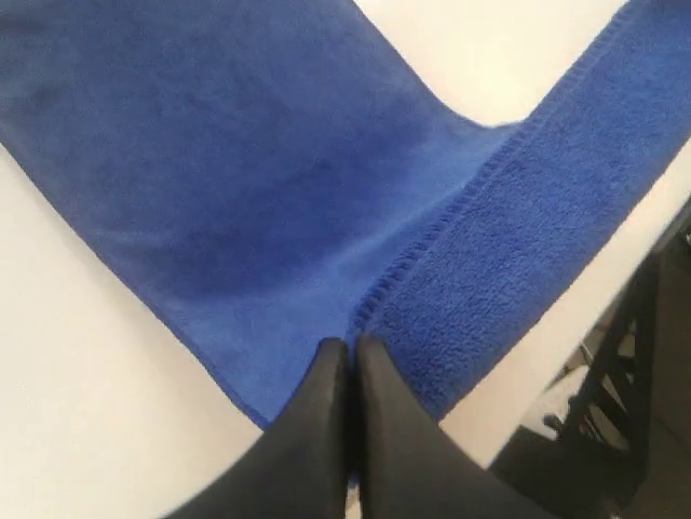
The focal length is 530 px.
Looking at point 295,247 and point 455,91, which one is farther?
point 455,91

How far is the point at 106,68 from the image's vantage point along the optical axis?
1.217ft

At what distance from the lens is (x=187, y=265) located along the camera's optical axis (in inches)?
13.57

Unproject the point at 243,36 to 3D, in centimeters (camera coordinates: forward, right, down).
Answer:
(40.8, -7.6, -15.2)

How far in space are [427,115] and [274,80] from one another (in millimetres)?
127

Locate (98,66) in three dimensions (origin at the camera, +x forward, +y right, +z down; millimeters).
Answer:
(370, -169, -116)

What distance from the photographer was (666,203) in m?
0.481

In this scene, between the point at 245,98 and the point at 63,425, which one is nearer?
the point at 63,425

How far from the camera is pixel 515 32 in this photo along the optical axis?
1.673 feet

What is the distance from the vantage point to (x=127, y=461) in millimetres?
308

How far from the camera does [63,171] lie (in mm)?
345

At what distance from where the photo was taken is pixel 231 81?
0.394m

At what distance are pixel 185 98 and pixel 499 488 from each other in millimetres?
364

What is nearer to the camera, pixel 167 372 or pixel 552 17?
pixel 167 372

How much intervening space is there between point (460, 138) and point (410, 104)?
0.163ft

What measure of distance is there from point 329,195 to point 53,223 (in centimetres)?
18.1

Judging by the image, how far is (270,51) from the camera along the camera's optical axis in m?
0.411

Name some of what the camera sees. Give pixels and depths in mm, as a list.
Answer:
- towel (271, 162): 383 mm
